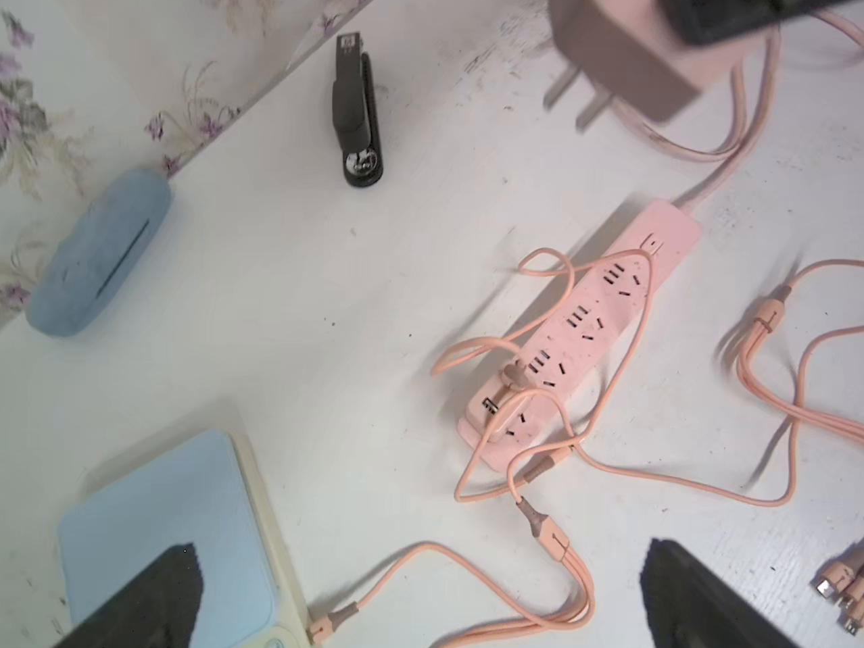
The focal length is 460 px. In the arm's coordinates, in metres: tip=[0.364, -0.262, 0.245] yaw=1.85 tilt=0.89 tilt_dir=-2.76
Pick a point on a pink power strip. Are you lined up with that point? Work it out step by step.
Pink power strip: at (590, 331)
Going straight down, the gripper lands at: (471, 535)
Error right in the picture ≈ 0.091 m
Error up in the picture ≈ 0.122 m
Picture right, in the arm's axes = (cos(yaw), sin(yaw)) = (cos(1.85), sin(1.85)) = (-0.276, 0.961)
Picture up, in the arm's axes = (-sin(yaw), cos(yaw)) = (-0.961, -0.276)
Move = error right × picture right + error up × picture up = 0.091 × (-0.276, 0.961) + 0.122 × (-0.961, -0.276) = (-0.142, 0.054) m
New position = tip + move = (0.364, -0.262) + (-0.142, 0.054) = (0.222, -0.208) m
Distance to move = √((-0.142)² + 0.054²) = 0.152 m
Lined up (within 0.02 m)? 0.152 ≥ 0.02, so no
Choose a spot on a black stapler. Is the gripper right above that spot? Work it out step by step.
Black stapler: at (358, 121)
Going straight down, the gripper lands at: (471, 535)
Error right in the picture ≈ -0.074 m
Error up in the picture ≈ 0.289 m
Picture right, in the arm's axes = (cos(yaw), sin(yaw)) = (cos(1.85), sin(1.85)) = (-0.276, 0.961)
Picture up, in the arm's axes = (-sin(yaw), cos(yaw)) = (-0.961, -0.276)
Move = error right × picture right + error up × picture up = -0.074 × (-0.276, 0.961) + 0.289 × (-0.961, -0.276) = (-0.257, -0.151) m
New position = tip + move = (0.364, -0.262) + (-0.257, -0.151) = (0.107, -0.413) m
Distance to move = √((-0.257)² + (-0.151)²) = 0.298 m
Lined up (within 0.02 m)? 0.298 ≥ 0.02, so no
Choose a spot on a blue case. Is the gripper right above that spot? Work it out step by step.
Blue case: at (98, 253)
Going straight down, the gripper lands at: (471, 535)
Error right in the picture ≈ -0.304 m
Error up in the picture ≈ 0.206 m
Picture right, in the arm's axes = (cos(yaw), sin(yaw)) = (cos(1.85), sin(1.85)) = (-0.276, 0.961)
Picture up, in the arm's axes = (-sin(yaw), cos(yaw)) = (-0.961, -0.276)
Move = error right × picture right + error up × picture up = -0.304 × (-0.276, 0.961) + 0.206 × (-0.961, -0.276) = (-0.114, -0.349) m
New position = tip + move = (0.364, -0.262) + (-0.114, -0.349) = (0.250, -0.611) m
Distance to move = √((-0.114)² + (-0.349)²) = 0.367 m
Lined up (within 0.02 m)? 0.367 ≥ 0.02, so no
